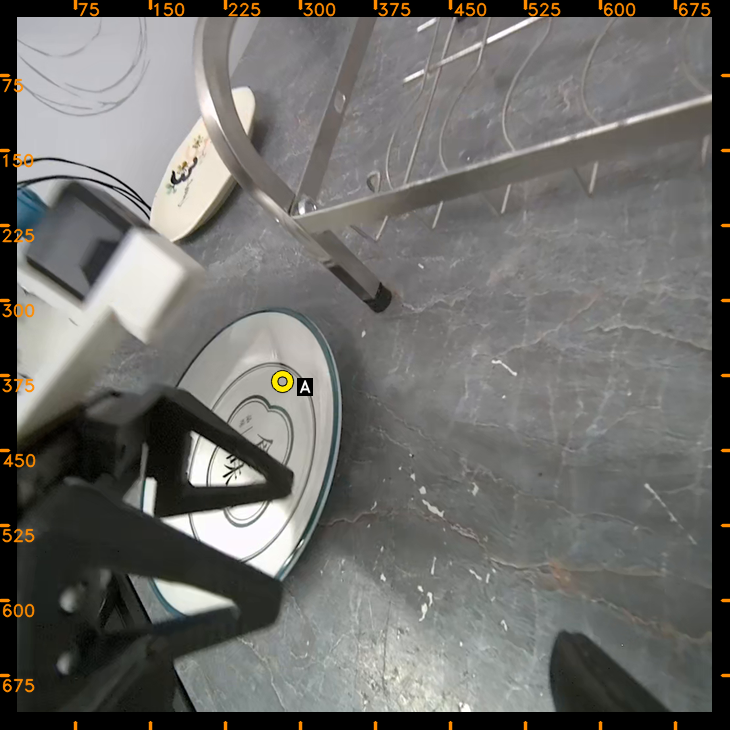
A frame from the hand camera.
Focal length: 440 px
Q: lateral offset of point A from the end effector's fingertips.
left by 2.1 in

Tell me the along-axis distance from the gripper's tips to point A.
~9.2 in

